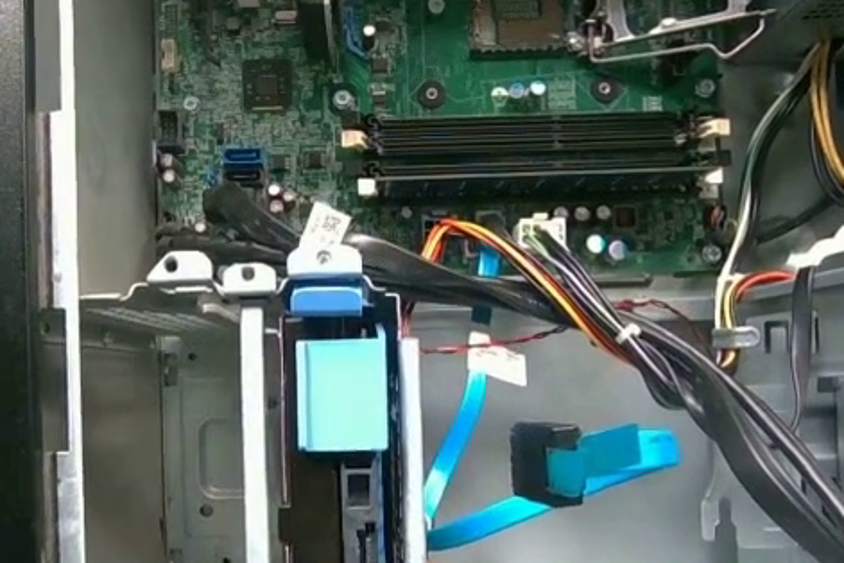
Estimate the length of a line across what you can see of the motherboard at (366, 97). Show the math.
Physical size ≈ 24.2 cm
Endpoints: (158, 95), (717, 101)
Size in the image = √((717 − 158)² + (101 − 95)²) = 559 px
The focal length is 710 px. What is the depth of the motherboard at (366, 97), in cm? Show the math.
Distance = focal length × physical size ÷ size in the image = 710 × 24.2 ÷ 559 = 30.7 cm
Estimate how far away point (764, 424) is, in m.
0.22
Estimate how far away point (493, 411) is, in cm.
32.3
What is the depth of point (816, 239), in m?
0.31
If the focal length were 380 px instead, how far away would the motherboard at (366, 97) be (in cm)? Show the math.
Distance = focal length × physical size ÷ size in the image = 380 × 24.2 ÷ 559 = 16.5 cm
